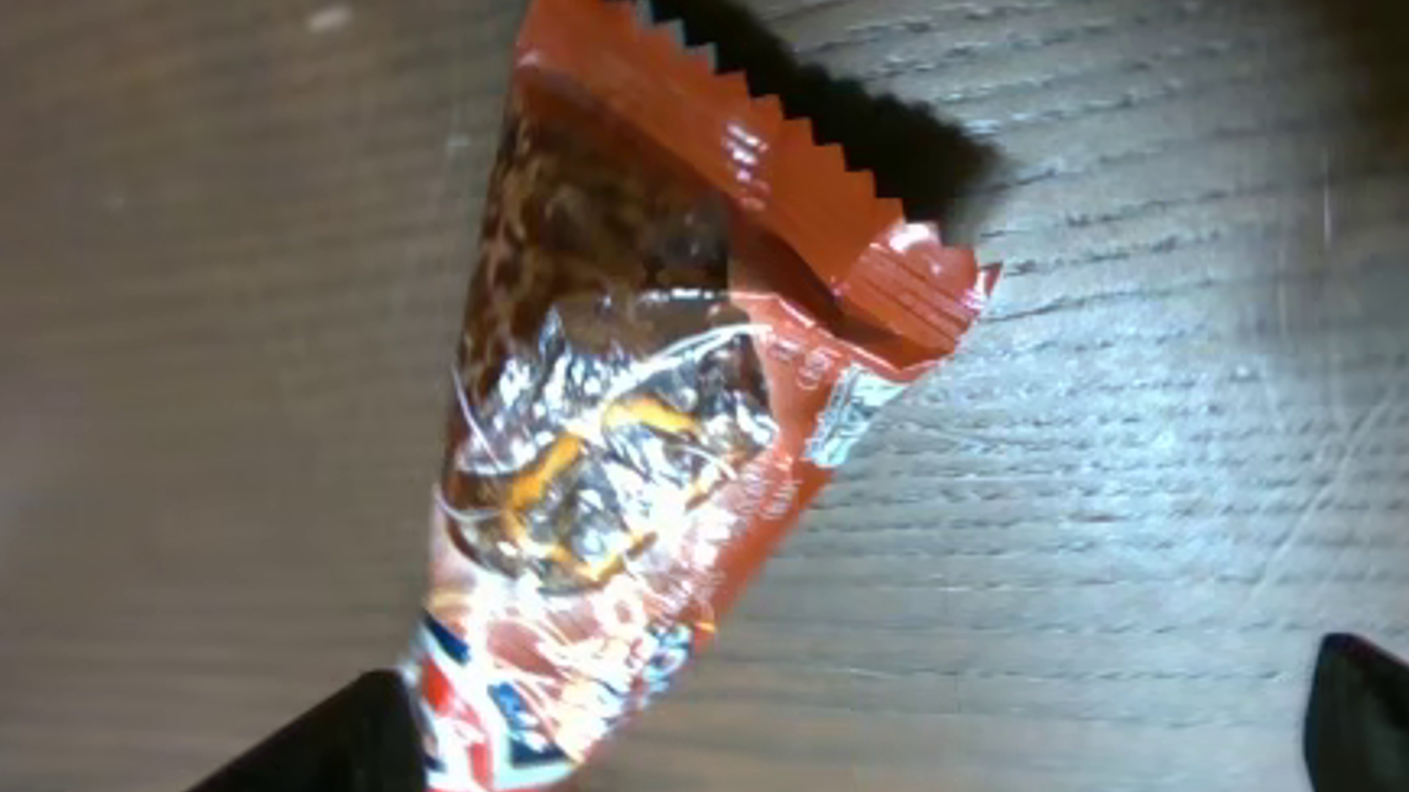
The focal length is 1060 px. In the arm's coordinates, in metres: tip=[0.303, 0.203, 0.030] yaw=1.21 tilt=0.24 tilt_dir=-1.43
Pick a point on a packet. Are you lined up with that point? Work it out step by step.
Packet: pixel (715, 300)
Spot straight below the gripper: (912, 476)
Offset right in the picture ≈ -0.017 m
Offset up in the picture ≈ 0.033 m
Picture right, in the arm's axes = (cos(yaw), sin(yaw)) = (cos(1.21), sin(1.21)) = (0.353, 0.936)
Picture up, in the arm's axes = (-sin(yaw), cos(yaw)) = (-0.936, 0.353)
Move = offset right × picture right + offset up × picture up = -0.017 × (0.353, 0.936) + 0.033 × (-0.936, 0.353) = (-0.037, -0.004) m
Goal = tip + move = (0.303, 0.203) + (-0.037, -0.004) = (0.266, 0.199) m
Length of the move = √((-0.037)² + (-0.004)²) = 0.037 m
Lined up (within 0.02 m)? 0.037 ≥ 0.02, so no
